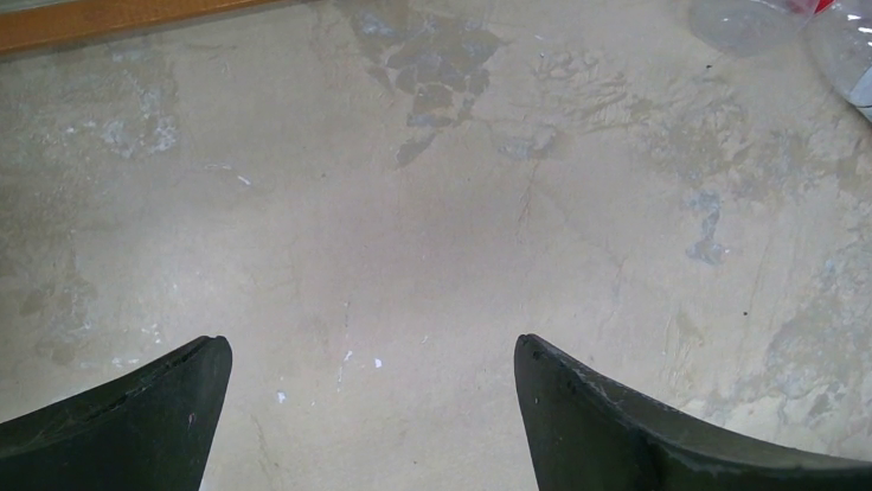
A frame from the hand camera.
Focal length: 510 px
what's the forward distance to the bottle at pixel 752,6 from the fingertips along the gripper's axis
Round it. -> Around 32 centimetres.
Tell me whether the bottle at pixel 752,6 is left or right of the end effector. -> Right.
